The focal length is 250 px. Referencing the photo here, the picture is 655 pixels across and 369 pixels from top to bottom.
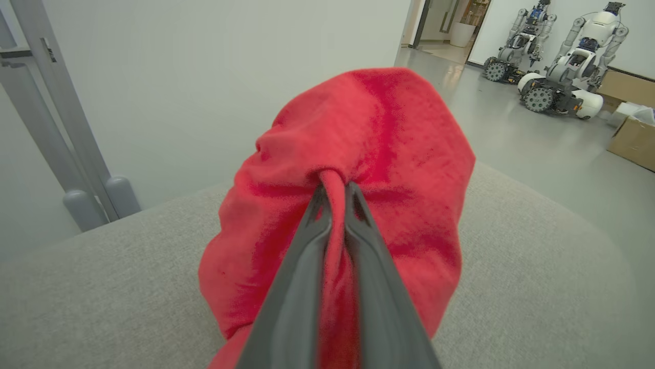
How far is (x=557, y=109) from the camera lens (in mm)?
2224

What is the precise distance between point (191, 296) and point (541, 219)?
0.47 m

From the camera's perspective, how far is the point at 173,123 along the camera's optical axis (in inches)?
20.14

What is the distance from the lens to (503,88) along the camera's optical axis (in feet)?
9.78

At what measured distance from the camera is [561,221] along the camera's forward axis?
14.69 inches

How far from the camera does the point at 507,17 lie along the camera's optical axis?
121.41 inches

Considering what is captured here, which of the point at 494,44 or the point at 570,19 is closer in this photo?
the point at 570,19

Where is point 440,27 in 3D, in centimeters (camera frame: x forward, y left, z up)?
(454.7, -206.1, 275.5)

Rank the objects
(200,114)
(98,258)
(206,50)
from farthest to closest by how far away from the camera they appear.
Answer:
(200,114), (206,50), (98,258)

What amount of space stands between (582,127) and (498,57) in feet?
4.30

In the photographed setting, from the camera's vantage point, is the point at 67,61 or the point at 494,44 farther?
the point at 494,44

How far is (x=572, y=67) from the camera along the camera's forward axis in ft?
7.24

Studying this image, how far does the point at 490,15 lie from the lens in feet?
10.52

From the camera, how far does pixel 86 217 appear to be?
0.47 metres

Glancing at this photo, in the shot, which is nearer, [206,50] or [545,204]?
[545,204]

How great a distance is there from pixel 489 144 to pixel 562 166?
0.46 metres

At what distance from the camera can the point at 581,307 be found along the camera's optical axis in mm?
259

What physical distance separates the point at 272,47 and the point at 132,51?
0.28 meters

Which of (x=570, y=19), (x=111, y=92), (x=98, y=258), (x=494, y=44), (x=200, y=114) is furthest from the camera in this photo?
(x=494, y=44)

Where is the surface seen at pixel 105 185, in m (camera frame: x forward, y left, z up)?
(0.481, 0.447, -0.018)

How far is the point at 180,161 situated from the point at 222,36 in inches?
11.34

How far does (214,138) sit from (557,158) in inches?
82.58

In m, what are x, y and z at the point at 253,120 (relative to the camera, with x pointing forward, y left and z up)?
(0.646, 0.197, 0.145)
